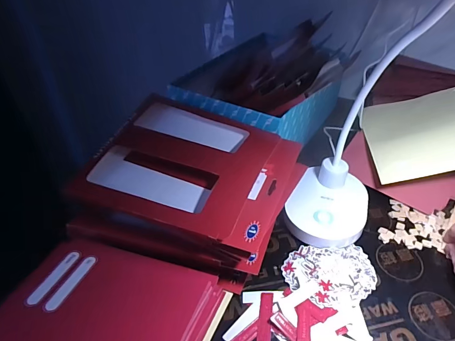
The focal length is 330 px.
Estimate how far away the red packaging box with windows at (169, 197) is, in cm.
43.0
